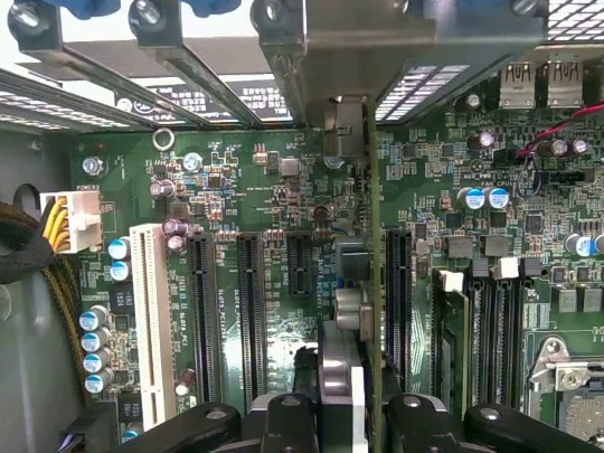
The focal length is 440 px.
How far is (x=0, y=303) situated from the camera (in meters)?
0.147

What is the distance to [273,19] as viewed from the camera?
0.072 m

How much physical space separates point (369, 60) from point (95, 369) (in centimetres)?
16.9

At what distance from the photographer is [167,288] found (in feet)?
0.609

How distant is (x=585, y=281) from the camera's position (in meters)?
0.180

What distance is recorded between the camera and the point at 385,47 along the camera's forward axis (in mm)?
75

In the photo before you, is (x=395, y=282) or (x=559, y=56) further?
(x=395, y=282)

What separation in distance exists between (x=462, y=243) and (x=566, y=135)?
2.38 inches

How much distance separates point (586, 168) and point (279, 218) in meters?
0.129

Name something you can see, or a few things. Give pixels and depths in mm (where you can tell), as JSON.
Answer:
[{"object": "motherboard", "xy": [263, 178], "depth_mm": 183}, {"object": "gpu", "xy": [371, 289]}]

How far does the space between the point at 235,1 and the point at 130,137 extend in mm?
130

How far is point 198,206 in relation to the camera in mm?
184

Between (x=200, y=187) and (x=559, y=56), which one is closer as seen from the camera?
(x=559, y=56)

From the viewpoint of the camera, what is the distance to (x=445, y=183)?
180 mm

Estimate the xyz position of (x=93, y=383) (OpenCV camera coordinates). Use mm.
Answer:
(-87, 65, 185)

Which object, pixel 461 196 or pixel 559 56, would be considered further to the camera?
pixel 461 196

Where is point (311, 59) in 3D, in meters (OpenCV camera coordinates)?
(0.002, -0.031, 0.083)

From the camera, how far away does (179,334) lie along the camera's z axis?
189 millimetres
